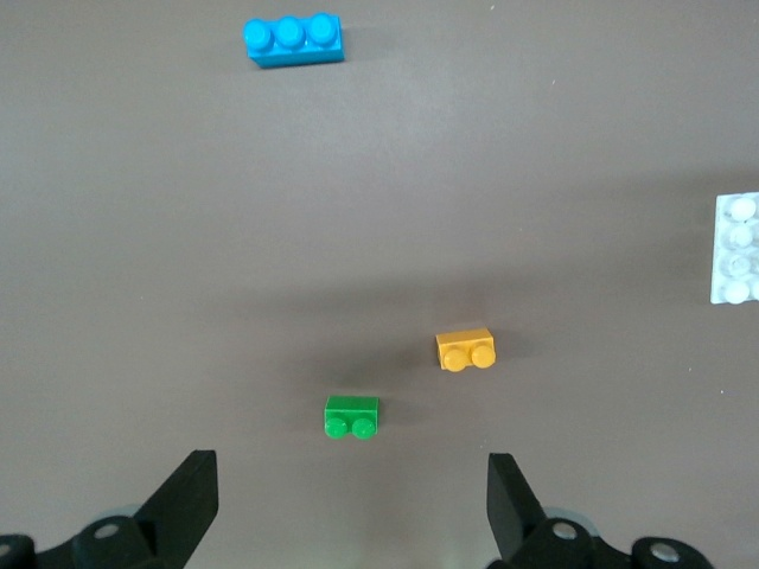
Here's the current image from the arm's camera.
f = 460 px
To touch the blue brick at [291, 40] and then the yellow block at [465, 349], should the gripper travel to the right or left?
Right

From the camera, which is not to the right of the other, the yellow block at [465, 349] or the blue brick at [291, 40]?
The blue brick

